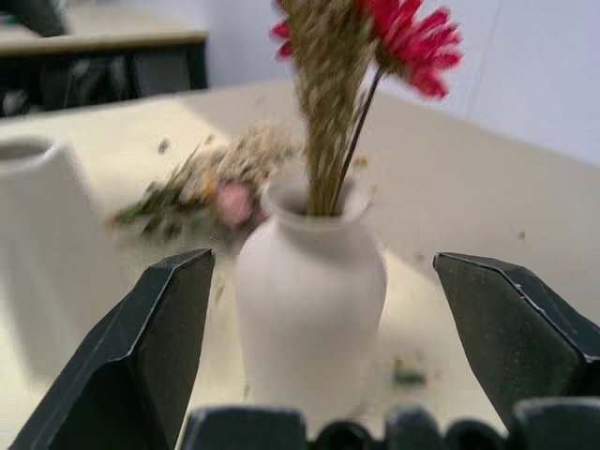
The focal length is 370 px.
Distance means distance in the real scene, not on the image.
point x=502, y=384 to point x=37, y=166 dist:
20 centimetres
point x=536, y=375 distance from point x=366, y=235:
12 centimetres
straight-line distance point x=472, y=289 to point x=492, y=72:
62 centimetres
